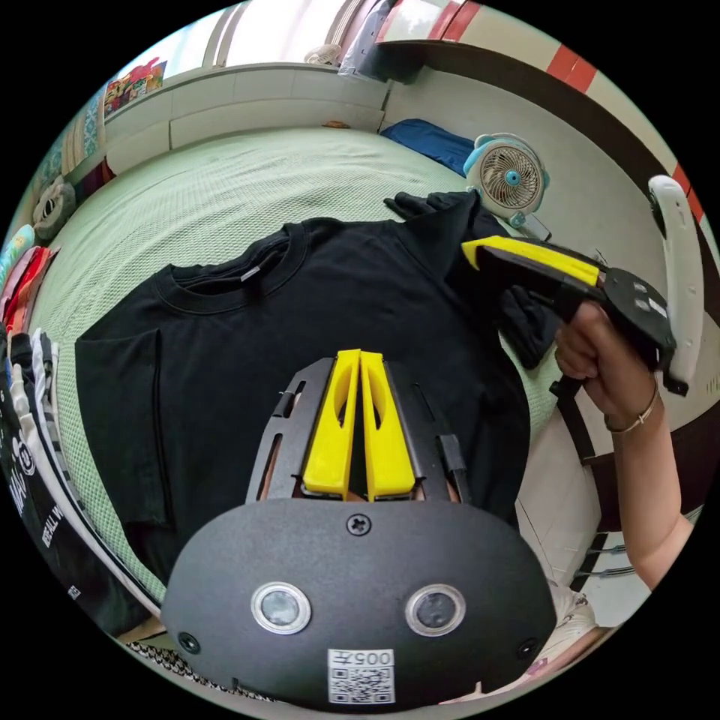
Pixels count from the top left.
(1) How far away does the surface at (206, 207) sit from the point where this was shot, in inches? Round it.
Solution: 11 inches.
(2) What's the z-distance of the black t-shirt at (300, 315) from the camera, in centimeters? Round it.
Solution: 24 centimeters.
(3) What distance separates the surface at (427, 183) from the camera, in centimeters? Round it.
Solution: 54 centimeters.
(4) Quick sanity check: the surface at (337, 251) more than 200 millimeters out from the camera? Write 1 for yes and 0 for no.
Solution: 1
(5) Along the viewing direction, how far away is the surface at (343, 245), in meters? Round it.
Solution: 0.30 meters.
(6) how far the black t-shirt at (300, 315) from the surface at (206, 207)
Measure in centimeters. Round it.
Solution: 37 centimeters.
